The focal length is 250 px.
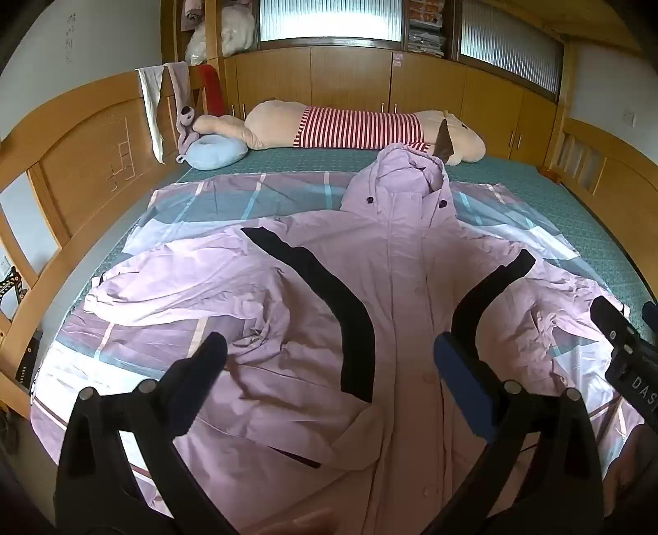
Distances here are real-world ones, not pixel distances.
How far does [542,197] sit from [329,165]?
94.1 centimetres

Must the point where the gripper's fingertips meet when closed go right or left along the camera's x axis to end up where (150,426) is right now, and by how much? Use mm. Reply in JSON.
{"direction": "left", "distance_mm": 51}

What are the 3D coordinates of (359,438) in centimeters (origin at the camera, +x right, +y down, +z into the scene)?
(3.2, 18.3, 21.7)

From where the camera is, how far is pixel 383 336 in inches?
13.37

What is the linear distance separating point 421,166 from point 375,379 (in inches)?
24.64

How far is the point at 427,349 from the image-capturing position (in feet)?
1.050

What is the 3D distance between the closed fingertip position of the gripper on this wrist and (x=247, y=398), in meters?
0.174

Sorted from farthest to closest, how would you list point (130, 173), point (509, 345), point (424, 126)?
point (424, 126) → point (130, 173) → point (509, 345)

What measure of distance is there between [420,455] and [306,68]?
1389 millimetres

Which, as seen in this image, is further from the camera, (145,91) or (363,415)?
(145,91)

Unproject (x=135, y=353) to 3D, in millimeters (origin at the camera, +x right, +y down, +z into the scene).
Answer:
(-320, 150, 309)

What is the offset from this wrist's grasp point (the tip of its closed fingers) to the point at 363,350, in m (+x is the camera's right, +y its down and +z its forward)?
(0.045, 0.081, 0.190)

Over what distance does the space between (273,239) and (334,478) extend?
0.401 m

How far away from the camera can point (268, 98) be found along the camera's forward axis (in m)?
1.069

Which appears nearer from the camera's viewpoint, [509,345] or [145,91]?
[509,345]

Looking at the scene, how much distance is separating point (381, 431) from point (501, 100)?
1.542 metres

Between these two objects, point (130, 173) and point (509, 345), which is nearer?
point (509, 345)

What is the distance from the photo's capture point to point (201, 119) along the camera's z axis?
0.821 m

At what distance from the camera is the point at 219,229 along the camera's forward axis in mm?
551

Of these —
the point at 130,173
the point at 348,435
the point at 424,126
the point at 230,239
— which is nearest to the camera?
the point at 348,435

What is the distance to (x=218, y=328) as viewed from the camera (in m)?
0.367

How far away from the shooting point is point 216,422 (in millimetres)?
209

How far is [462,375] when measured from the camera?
8.0 centimetres

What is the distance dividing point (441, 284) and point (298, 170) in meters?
0.615

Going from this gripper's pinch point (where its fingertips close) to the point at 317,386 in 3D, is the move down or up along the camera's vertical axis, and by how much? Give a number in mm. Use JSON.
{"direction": "down", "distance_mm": 103}

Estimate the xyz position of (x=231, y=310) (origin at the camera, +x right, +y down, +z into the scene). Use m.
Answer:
(-0.141, 0.069, 0.343)

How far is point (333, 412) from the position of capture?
23.8 centimetres
